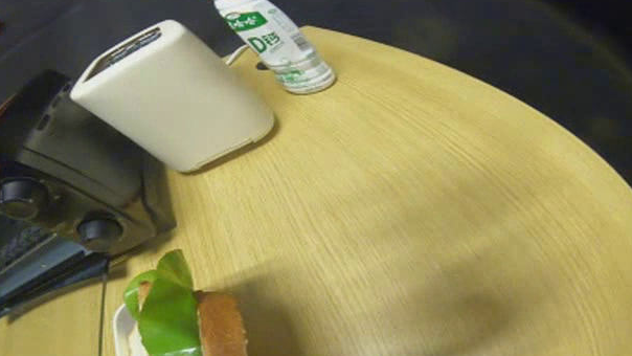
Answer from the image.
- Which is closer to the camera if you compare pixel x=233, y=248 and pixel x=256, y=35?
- Pixel x=233, y=248.
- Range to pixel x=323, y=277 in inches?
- ~9.2 inches.
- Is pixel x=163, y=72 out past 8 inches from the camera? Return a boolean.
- True
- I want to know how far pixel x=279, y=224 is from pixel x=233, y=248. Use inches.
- ~1.8 inches.
